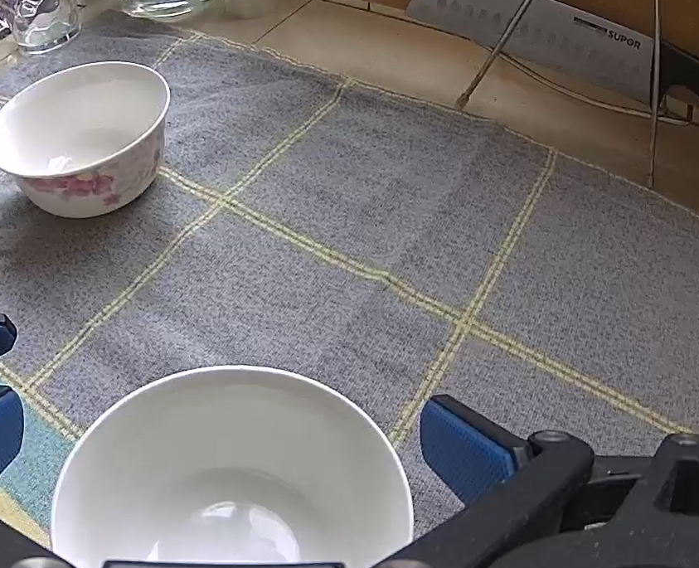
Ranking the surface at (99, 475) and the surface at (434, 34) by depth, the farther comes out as the surface at (434, 34).
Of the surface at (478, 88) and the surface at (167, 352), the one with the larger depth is the surface at (478, 88).
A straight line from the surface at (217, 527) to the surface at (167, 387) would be 0.06 metres long.
